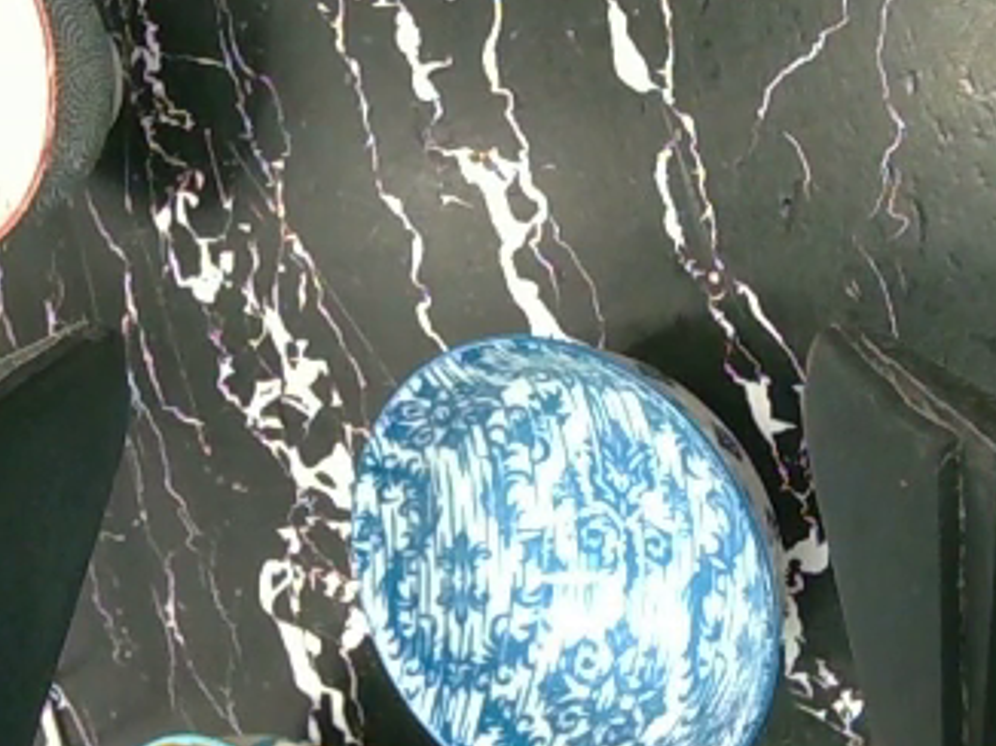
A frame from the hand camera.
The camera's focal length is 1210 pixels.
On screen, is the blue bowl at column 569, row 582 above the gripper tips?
no
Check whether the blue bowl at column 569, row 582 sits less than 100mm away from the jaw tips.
no
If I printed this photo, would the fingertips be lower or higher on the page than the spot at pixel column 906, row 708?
higher
